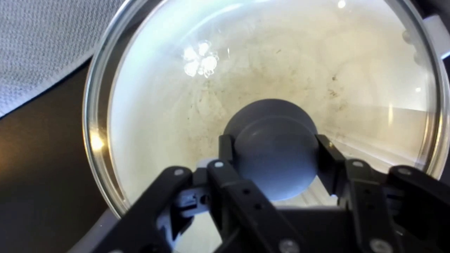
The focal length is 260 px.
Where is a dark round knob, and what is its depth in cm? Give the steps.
Location: (276, 169)
Edges: (237, 112), (314, 178)
Size in pixels = √((314 - 237)² + (178 - 112)²) = 101 px
True size ≈ 6.3 cm
Depth = focal length × true size / size in pixels = 260 × 6.3 / 101 = 16.2 cm
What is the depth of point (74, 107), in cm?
27.6
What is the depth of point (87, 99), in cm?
19.1
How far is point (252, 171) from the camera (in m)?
0.148
